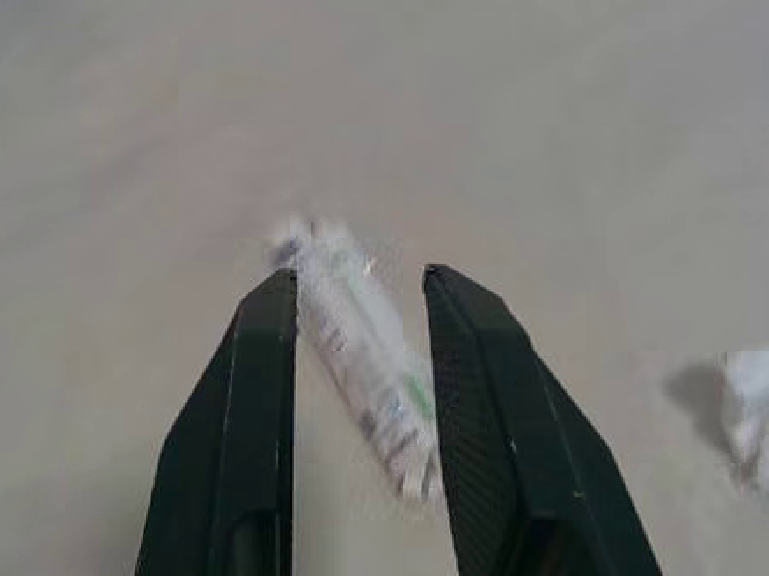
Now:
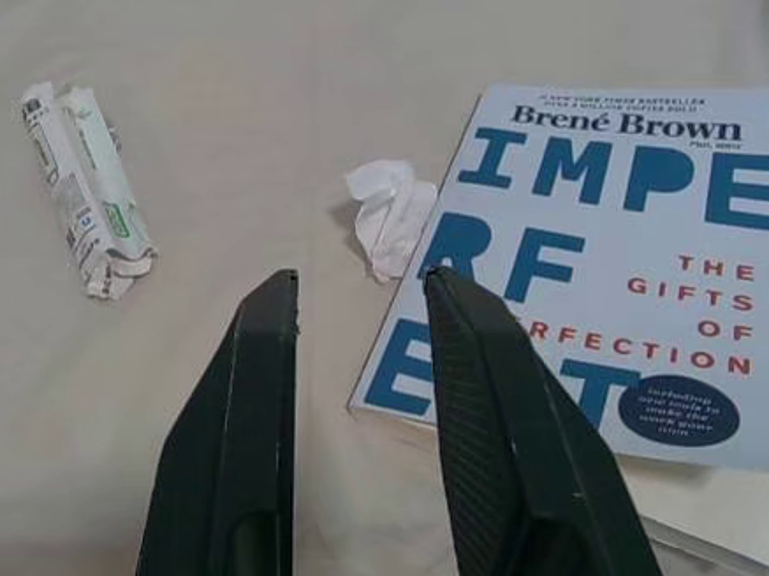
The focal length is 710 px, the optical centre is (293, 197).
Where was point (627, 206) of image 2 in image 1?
out of view
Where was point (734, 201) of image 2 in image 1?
out of view
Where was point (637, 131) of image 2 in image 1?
out of view
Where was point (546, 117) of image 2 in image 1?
out of view
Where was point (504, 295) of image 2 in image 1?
out of view
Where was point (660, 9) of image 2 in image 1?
out of view
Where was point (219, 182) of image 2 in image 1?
hidden
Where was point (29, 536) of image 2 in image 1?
out of view
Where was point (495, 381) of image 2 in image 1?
on the gripper
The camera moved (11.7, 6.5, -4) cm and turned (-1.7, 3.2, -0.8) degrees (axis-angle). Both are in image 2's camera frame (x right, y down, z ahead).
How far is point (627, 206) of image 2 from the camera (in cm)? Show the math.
Match in image 1: out of view, so can't triangulate
Estimated depth ≈ 29.7 cm
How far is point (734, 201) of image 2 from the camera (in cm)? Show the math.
Match in image 1: out of view, so can't triangulate
Estimated depth ≈ 28.3 cm
